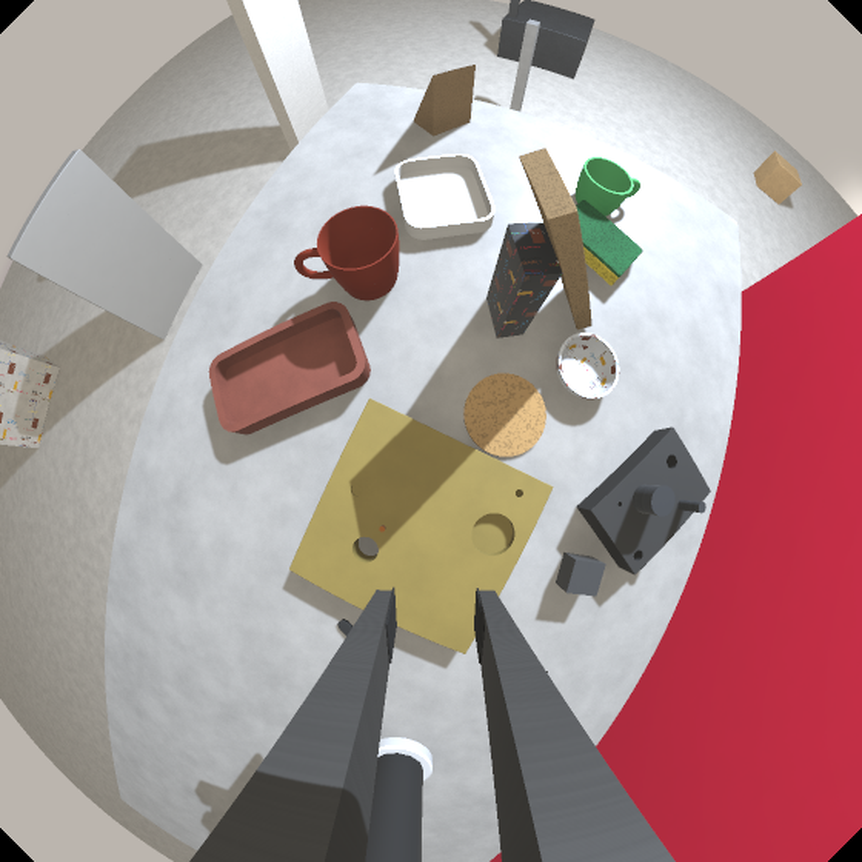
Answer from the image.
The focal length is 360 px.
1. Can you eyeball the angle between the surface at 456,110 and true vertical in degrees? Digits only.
0
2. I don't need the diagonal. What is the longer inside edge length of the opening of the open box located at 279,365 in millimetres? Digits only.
161
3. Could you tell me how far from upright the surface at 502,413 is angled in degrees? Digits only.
90
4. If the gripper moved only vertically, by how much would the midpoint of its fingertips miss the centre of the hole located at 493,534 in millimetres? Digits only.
63
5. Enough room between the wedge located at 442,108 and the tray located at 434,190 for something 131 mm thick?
no
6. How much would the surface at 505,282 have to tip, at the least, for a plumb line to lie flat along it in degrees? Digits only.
0
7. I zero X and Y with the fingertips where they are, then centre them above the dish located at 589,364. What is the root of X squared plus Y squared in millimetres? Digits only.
225
